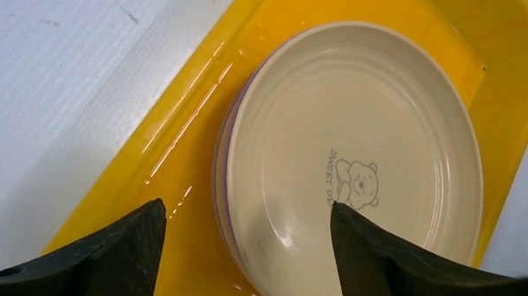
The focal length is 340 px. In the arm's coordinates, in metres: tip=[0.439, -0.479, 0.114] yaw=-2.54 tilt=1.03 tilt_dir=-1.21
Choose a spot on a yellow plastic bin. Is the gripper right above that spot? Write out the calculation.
Yellow plastic bin: pixel (464, 7)
Going straight down, the gripper lands at: (229, 209)
Gap right in the picture ~ 0.225 m
Gap up in the picture ~ 0.179 m
Picture right, in the arm's axes = (cos(yaw), sin(yaw)) = (cos(-2.54), sin(-2.54)) = (-0.824, -0.566)
Picture up, in the arm's axes = (-sin(yaw), cos(yaw)) = (0.566, -0.824)
Move = gap right * picture right + gap up * picture up = 0.225 * (-0.824, -0.566) + 0.179 * (0.566, -0.824) = (-0.084, -0.275) m
New position = tip + move = (0.439, -0.479) + (-0.084, -0.275) = (0.355, -0.754) m
Length of the move = sqrt((-0.084)**2 + (-0.275)**2) = 0.288 m
Lined up (within 0.02 m)? 0.288 >= 0.02, so no
